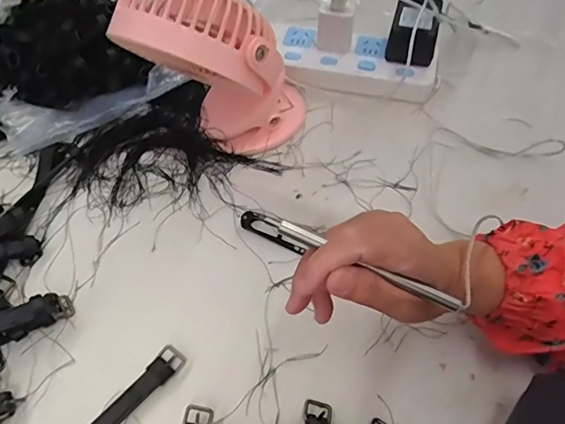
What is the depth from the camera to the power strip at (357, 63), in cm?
53.4
